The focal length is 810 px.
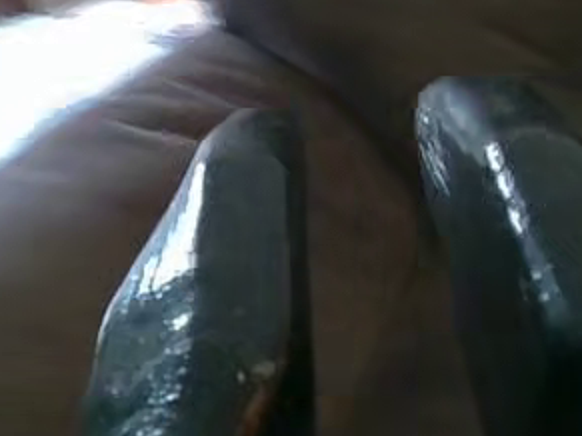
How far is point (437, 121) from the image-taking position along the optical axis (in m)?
0.089

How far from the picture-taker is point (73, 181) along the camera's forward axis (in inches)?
18.93

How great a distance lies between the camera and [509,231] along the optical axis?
0.068 metres

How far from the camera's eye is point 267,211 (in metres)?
0.069

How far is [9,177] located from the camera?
1.612ft

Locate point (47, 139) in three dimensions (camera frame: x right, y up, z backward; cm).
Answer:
(-16.0, 5.3, -52.7)

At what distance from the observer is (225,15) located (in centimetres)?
67.1

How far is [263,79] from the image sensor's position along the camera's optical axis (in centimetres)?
60.8

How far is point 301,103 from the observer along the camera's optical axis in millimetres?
582

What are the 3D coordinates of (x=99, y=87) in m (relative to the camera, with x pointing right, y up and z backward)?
(-0.145, 0.100, -0.603)

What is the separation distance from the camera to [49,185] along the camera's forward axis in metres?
0.477

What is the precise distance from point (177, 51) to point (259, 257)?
607 millimetres

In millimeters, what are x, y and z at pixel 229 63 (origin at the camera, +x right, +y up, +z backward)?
(-50, 124, -635)

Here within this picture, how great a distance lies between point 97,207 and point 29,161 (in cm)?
8.3
